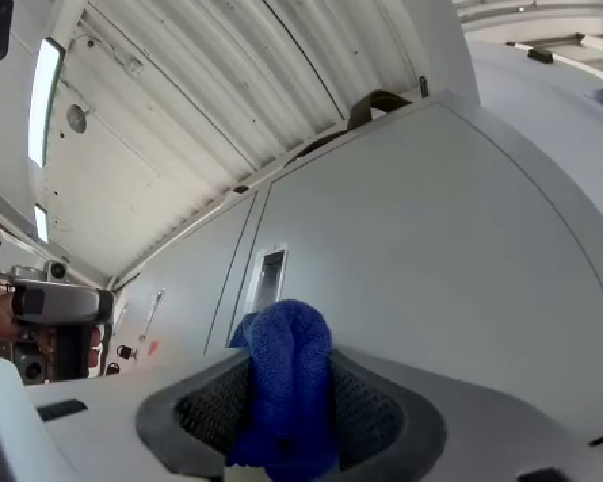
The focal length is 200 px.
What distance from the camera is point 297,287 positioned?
16.3cm

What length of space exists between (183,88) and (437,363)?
64.25 inches

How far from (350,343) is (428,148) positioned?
0.187m

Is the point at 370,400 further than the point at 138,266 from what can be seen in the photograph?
No

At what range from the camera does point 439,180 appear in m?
0.144

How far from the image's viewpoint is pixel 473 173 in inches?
5.05

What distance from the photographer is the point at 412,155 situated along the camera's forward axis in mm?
179

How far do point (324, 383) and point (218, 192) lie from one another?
6.049ft

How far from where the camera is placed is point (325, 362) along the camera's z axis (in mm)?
86

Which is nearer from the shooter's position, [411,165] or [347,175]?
[411,165]

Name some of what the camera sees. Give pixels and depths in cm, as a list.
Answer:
- blue cloth (287, 387): 7.7 cm

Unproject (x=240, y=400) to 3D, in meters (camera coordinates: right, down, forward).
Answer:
(-0.027, 0.071, 0.075)

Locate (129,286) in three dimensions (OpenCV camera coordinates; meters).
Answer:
(-3.049, 0.765, 2.922)

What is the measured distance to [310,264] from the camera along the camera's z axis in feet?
0.558

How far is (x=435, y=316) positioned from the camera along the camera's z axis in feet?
0.310

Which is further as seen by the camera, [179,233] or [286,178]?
[179,233]

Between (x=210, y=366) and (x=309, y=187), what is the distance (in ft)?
0.717

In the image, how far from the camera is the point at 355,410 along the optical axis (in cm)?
6.6
